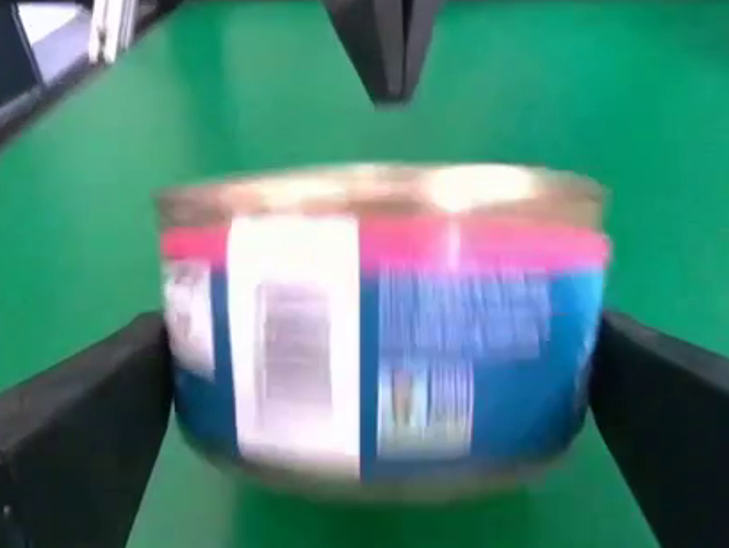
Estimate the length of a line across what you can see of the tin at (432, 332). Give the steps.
Real span ≈ 6.7 cm
Edge pixels: (170, 332), (594, 332)
Span in the image = 594 − 170 = 424 px
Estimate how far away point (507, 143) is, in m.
0.24
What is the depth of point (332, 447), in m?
0.08
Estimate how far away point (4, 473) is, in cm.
5.8
